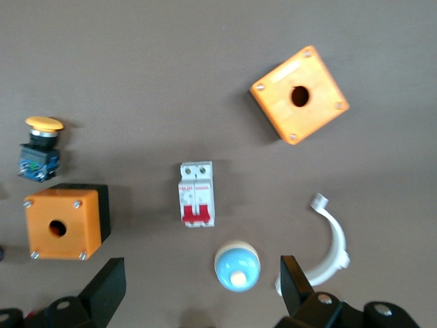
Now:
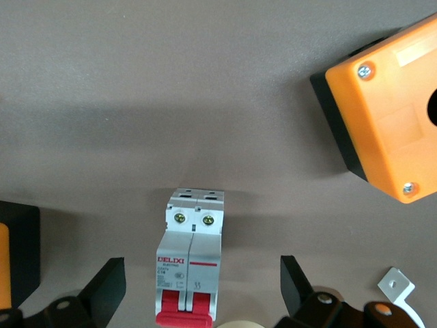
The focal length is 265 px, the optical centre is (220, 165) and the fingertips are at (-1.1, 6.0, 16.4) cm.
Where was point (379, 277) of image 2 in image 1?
[310, 200]
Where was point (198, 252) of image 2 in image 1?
[199, 183]
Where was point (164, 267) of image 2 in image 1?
[183, 193]
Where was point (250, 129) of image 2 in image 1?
[220, 124]
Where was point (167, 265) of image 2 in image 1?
[184, 192]
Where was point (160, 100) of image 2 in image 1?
[170, 114]
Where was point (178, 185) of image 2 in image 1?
[186, 160]
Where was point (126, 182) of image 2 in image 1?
[156, 163]
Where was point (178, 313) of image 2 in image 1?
[193, 216]
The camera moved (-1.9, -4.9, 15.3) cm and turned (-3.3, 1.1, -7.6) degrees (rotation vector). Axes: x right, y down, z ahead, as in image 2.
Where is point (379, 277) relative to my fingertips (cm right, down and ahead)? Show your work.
In image 1: (310, 200)
Lens distortion: small
Corrected for the turn = (310, 200) rotated by (3.3, -1.1, 7.6) degrees = (299, 196)
Disparity in y = 196 - 277 = -81 px
Pixels from centre = 196 - 165 = 31 px
Depth = (focal length * move down - pixels from centre * move ahead) / disparity = (265 * (-4.9) - 31 * 15.3) / (-81) = (-1298.5 - 474.3) / (-81) = -1772.8 / (-81) = 21.9 cm
Right of the camera: about 13.4 cm
Down from the camera: about 9.4 cm
Offset = (right, down, depth) - fingertips = (13.4, 9.4, 21.9) - (-1.1, 6.0, 16.4) = (14.5, 3.4, 5.5) cm
Between the fingers? no
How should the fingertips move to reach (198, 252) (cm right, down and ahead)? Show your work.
In image 1: (199, 183)
Lens distortion: small
Corrected for the turn = (199, 183) rotated by (3.3, -1.1, 7.6) degrees = (193, 165)
Disparity in y = 165 - 252 = -87 px
Pixels from centre = 165 - 165 = 0 px
Depth = (focal length * move down - pixels from centre * move ahead) / disparity = (265 * (-4.9) - 0 * 15.3) / (-87) = (-1298.5 - 0) / (-87) = -1298.5 / (-87) = 14.9 cm
Right of the camera = (x - centre x) * depth / focal length = (198 - 220) * 14.9 / 265 = -1.2 cm
Down from the camera = (y - centre y) * depth / focal length = (252 - 165) * 14.9 / 265 = 4.9 cm
Offset = (right, down, depth) - fingertips = (-1.2, 4.9, 14.9) - (-1.1, 6.0, 16.4) = (-0.1, -1.1, -1.5) cm
Between the fingers? maybe
